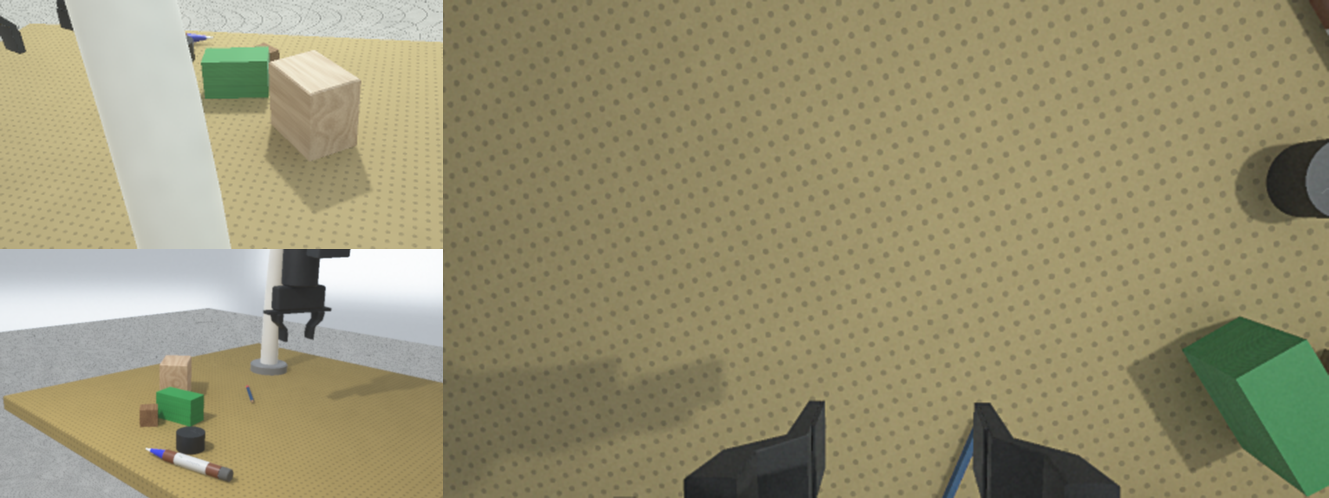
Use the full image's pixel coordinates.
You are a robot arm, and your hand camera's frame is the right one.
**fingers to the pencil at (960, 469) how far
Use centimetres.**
16

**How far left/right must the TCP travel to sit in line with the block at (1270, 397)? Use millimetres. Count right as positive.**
191

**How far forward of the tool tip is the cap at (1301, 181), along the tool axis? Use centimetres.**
11

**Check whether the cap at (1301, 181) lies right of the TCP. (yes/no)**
yes

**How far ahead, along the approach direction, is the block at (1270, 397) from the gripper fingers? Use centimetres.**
9

